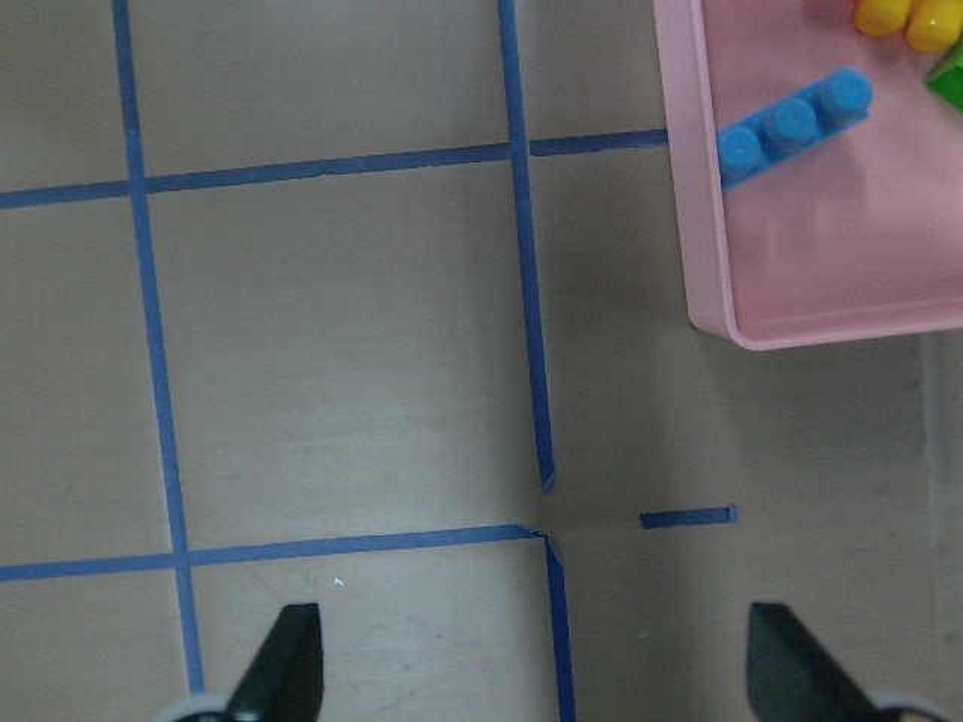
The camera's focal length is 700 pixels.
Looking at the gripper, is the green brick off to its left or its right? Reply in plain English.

With the gripper as reference, the green brick sits to the right.

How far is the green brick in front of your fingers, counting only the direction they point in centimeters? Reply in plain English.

The gripper's remaining advance to be level with the green brick is 27.6cm.

